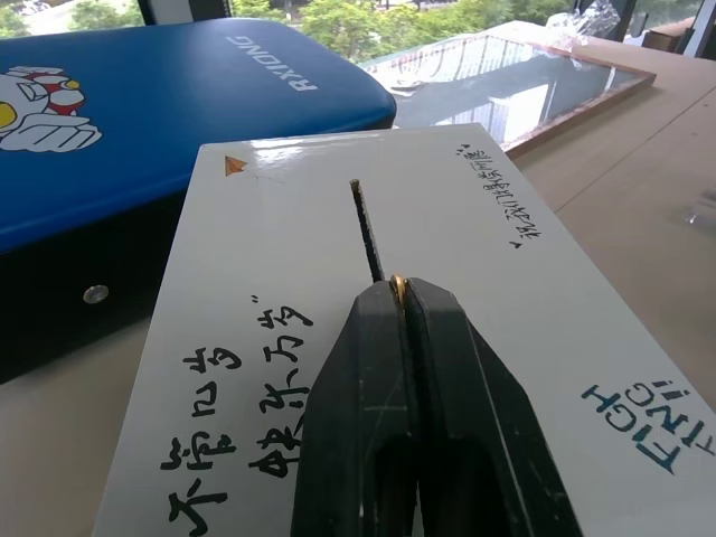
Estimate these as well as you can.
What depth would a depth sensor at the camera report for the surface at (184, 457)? 8.4 centimeters
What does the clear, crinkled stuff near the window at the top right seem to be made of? Thin clear plastic
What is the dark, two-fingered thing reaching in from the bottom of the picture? A robot gripper
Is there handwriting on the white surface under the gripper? Yes, there is handwriting on the white surface.
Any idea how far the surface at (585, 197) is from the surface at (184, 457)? 36.9 centimeters
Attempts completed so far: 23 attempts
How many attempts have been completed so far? 23 attempts
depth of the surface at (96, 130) 24.3 centimeters
